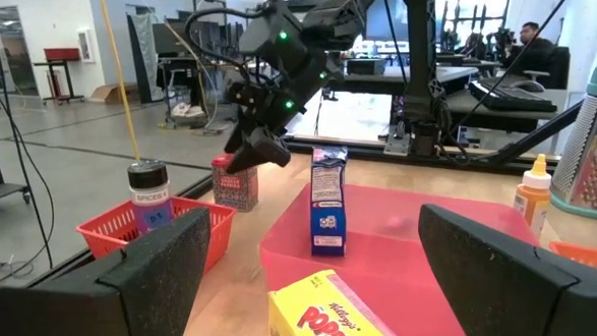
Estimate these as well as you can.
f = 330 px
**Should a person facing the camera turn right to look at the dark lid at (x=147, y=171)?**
Yes.

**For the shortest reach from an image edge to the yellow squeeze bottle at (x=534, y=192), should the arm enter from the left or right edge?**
Right.

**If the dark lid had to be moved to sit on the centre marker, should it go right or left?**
Right.

